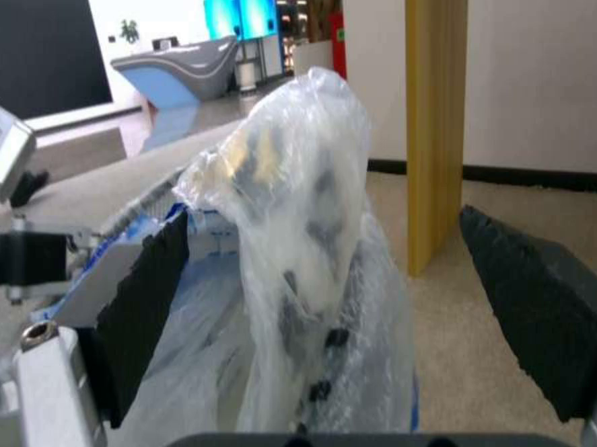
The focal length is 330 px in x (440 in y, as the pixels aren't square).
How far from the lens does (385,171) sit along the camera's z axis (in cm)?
152.7

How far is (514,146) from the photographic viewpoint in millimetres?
1172

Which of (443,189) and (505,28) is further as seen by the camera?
(505,28)

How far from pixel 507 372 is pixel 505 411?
71 mm

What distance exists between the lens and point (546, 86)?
106.7cm

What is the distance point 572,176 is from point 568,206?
15.6 centimetres

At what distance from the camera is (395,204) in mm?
1218

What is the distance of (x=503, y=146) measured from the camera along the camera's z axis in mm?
1197

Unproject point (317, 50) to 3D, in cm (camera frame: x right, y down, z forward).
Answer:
(10.7, -73.3, 183.3)

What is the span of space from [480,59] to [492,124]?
0.597 feet

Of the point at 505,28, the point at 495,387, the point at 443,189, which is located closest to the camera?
the point at 495,387

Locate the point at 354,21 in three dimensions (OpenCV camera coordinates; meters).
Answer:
(0.247, -0.670, 1.431)

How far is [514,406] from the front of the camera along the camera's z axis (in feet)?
1.668

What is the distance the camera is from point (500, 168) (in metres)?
1.210

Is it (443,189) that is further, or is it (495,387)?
(443,189)

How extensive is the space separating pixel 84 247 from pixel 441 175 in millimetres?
811

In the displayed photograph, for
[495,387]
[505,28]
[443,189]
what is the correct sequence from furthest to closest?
1. [505,28]
2. [443,189]
3. [495,387]

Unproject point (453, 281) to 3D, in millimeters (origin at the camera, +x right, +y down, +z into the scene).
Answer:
(377, 106, 787)

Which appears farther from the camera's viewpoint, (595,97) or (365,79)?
(365,79)

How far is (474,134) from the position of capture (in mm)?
1251

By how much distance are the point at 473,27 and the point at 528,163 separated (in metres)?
0.415

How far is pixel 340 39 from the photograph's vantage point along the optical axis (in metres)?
1.675

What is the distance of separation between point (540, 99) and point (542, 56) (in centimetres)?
10.6
